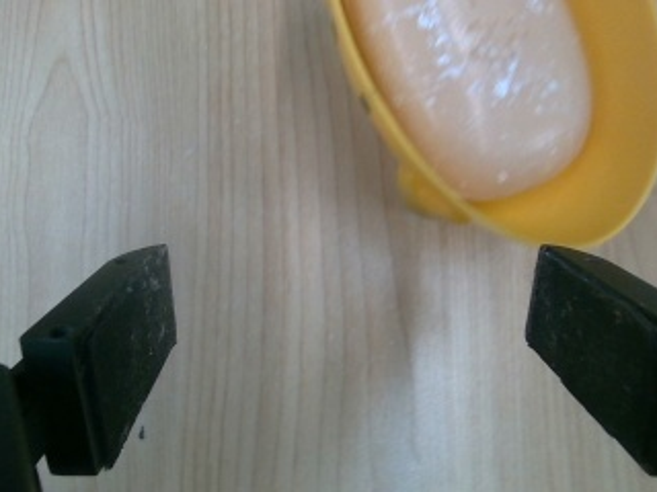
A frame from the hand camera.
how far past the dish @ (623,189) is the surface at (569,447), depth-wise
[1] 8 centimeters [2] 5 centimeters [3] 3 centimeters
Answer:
3
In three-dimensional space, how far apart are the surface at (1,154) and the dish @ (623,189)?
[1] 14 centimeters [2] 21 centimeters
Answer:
2
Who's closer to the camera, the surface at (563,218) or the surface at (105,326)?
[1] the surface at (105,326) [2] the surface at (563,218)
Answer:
1
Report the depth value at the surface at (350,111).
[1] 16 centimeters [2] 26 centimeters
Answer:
1
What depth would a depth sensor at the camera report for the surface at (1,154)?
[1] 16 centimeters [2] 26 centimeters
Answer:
1
